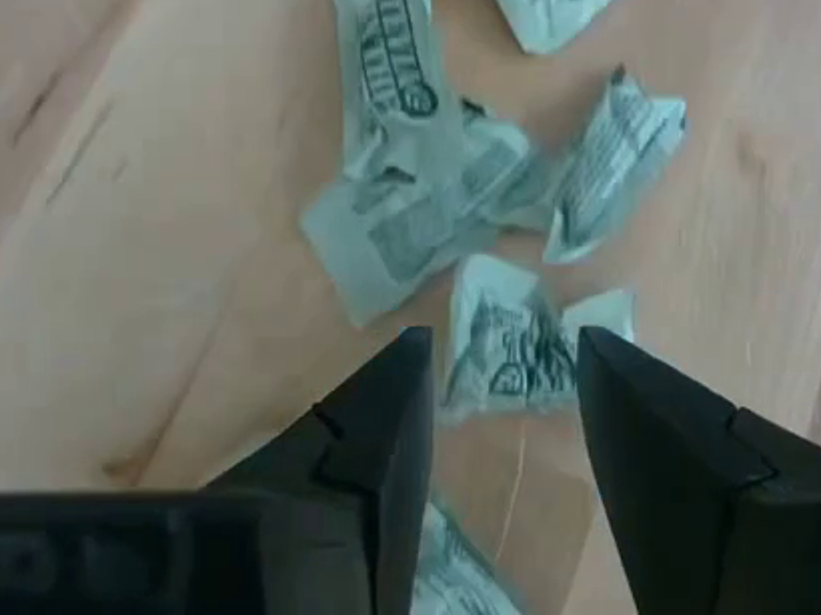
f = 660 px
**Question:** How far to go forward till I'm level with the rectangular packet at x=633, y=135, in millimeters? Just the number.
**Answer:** 49

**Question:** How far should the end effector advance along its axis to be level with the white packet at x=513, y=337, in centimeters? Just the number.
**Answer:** 1.8

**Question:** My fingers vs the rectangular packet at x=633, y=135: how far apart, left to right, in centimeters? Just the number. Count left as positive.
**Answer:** -2.9

